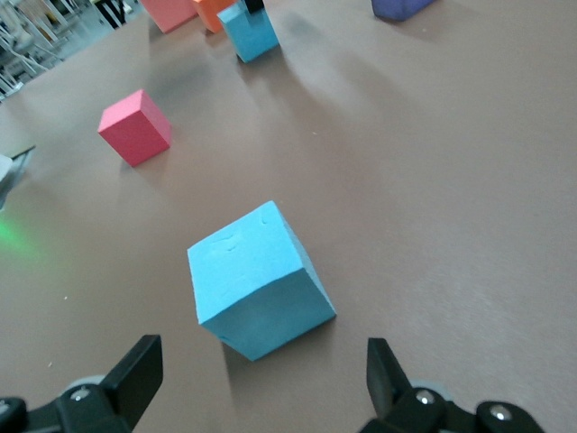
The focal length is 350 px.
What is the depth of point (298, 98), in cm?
39.9
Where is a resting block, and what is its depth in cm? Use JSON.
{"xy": [259, 292], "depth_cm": 18.2}
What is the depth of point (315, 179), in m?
0.30
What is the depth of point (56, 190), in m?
0.50
